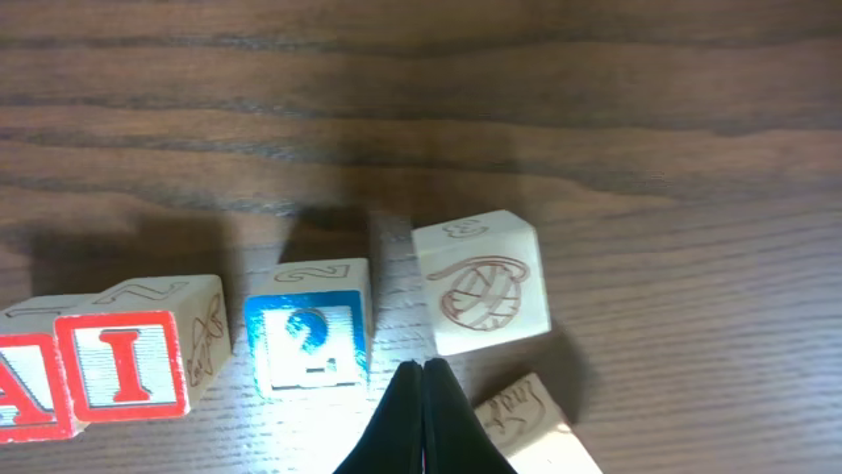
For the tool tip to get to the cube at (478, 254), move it 2 centimetres to the right, 2 centimetres up and 2 centimetres forward.
